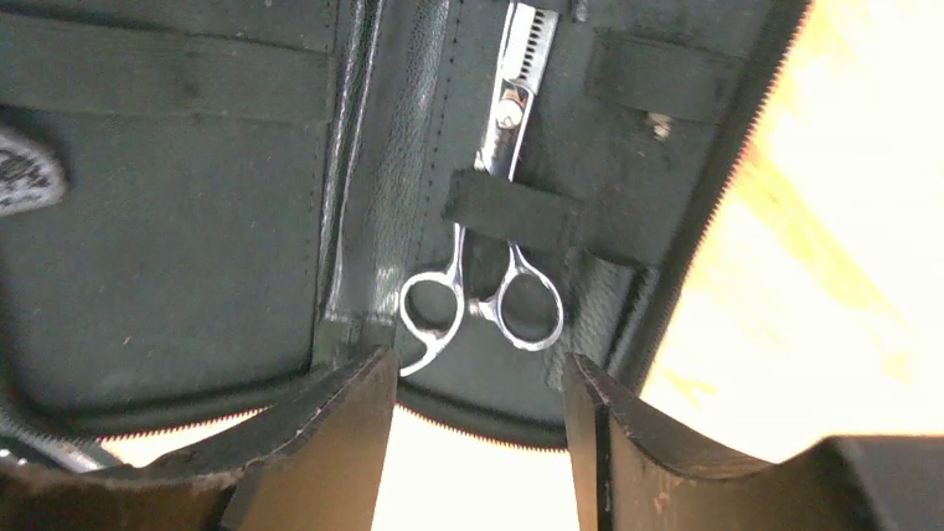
- Identify the one nearer the gripper fingertips: the scissors or the black case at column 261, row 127.
= scissors
